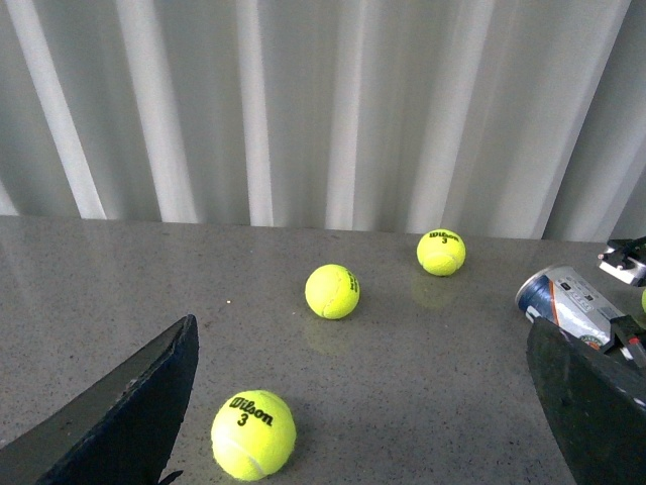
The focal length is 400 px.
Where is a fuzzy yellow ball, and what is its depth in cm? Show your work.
Pixel: (253, 435)
Edges: (211, 443), (294, 427)
Span in pixels = √((294 − 211)² + (443 − 427)²) = 85 px
True span ≈ 6.5 cm
Distance from the camera = focal length × true span ÷ span in pixels = 400 × 6.5 ÷ 85 = 30.6 cm
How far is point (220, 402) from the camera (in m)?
0.39
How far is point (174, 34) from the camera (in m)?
0.54
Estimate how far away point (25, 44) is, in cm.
53.5
